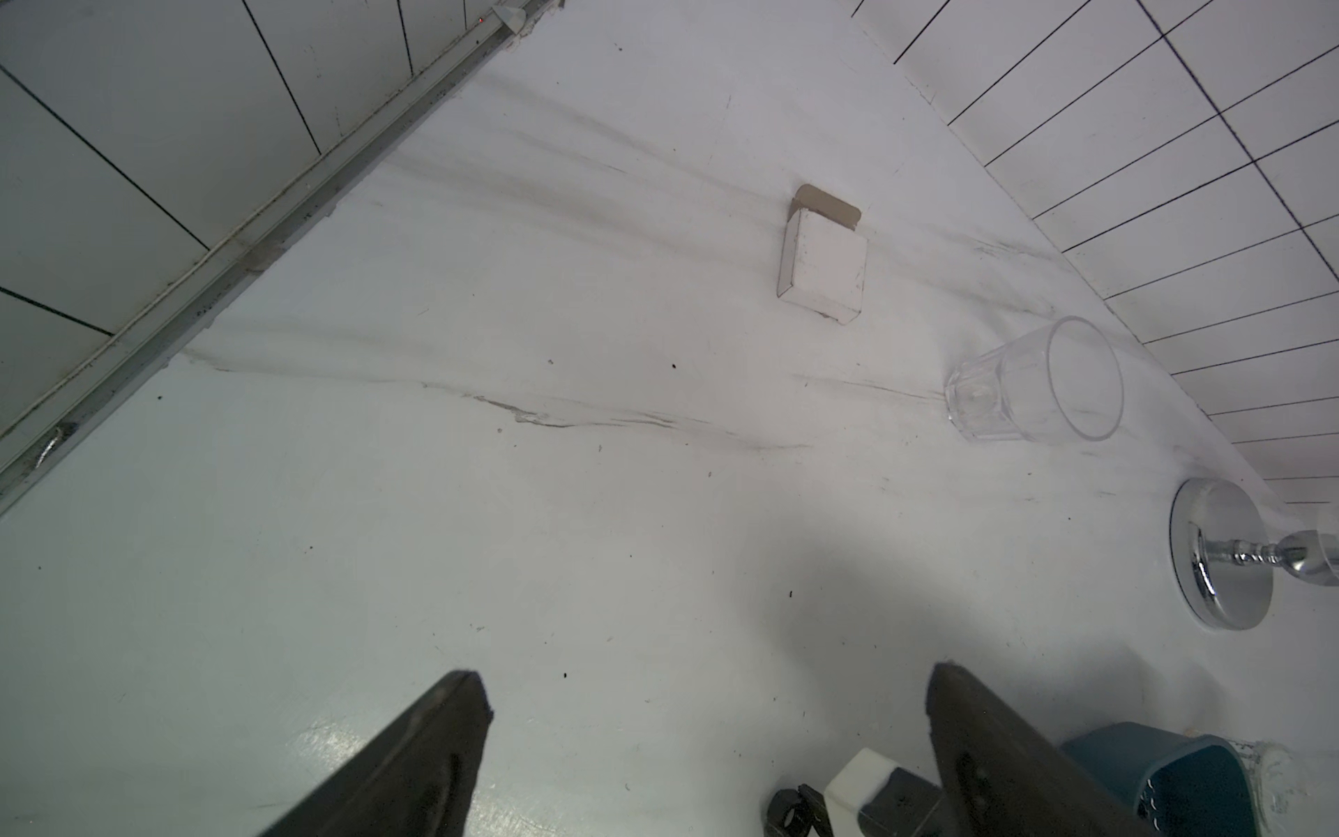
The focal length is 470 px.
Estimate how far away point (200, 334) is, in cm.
22.0
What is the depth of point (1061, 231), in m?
0.487
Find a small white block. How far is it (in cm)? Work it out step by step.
Pixel: (820, 283)
Endpoints: (807, 307), (841, 225)
Size in the image = sqrt((841 - 807)**2 + (307 - 225)**2) = 89 px
Real size ~ 6.7 cm
Distance from the camera = focal length * real size / size in the image = 470 * 6.7 / 89 = 35.4 cm
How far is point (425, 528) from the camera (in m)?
0.242
